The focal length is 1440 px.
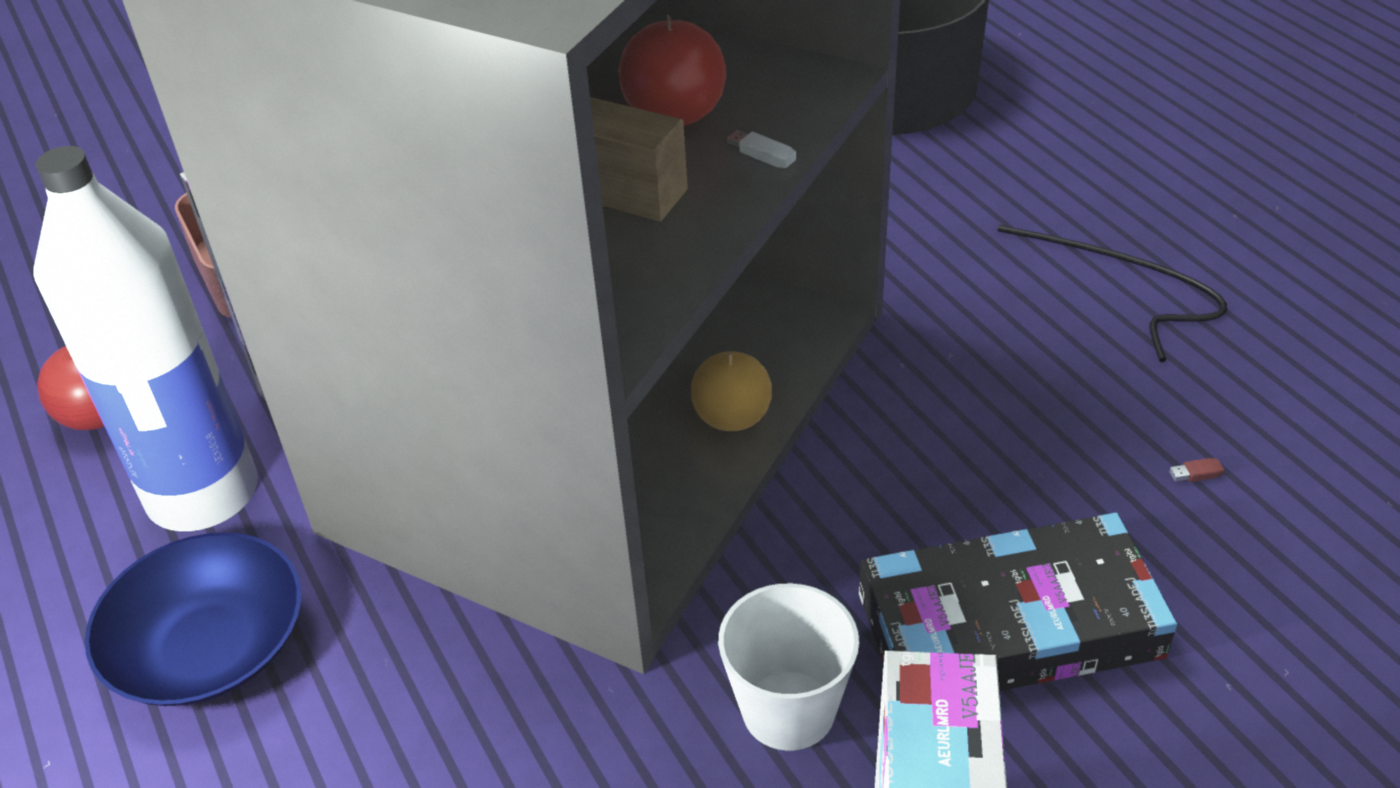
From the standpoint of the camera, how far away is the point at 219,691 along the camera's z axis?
37.30 inches

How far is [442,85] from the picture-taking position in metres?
0.702

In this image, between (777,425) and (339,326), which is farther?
(777,425)

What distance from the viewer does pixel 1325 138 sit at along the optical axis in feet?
4.574

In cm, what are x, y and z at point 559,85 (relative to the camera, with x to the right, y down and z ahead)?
(-6.5, -14.2, 66.4)

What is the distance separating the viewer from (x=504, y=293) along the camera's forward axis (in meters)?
0.785

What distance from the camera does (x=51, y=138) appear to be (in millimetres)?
1496

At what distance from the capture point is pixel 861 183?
1.142 m

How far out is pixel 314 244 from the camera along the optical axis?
842 mm

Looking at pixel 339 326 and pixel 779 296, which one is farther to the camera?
pixel 779 296

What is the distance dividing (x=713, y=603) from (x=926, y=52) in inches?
24.40

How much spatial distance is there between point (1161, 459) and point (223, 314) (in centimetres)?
80.5

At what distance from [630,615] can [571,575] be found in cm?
4.7

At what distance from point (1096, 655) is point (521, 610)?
0.393m

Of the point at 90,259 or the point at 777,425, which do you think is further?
the point at 777,425

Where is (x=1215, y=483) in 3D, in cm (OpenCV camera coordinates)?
(38.8, 6.7, 108.5)

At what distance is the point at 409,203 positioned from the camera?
774mm
